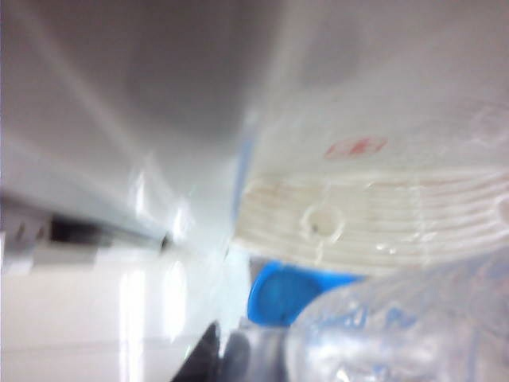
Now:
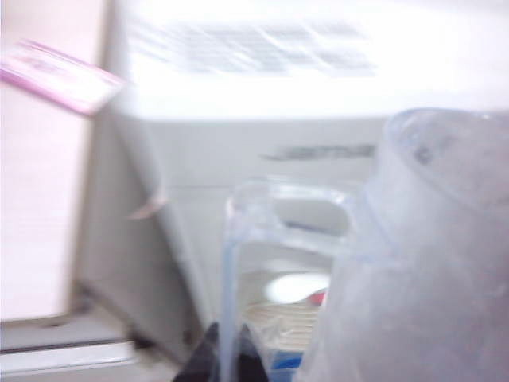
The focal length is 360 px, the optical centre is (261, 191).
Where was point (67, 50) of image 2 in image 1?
out of view
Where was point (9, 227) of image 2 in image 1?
out of view
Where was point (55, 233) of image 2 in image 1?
out of view
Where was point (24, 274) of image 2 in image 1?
out of view
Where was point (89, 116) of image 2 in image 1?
out of view
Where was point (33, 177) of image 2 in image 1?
out of view
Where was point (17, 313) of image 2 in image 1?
out of view
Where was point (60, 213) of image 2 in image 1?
out of view
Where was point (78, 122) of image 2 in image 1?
out of view
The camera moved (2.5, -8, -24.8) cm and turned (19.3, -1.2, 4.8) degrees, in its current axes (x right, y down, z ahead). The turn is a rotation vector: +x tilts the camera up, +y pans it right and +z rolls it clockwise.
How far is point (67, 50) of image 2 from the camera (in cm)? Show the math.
Same point in image 1: out of view, so can't triangulate
Estimated depth ≈ 44.3 cm
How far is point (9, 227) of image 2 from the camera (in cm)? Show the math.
Same point in image 1: out of view, so can't triangulate
Estimated depth ≈ 32.2 cm
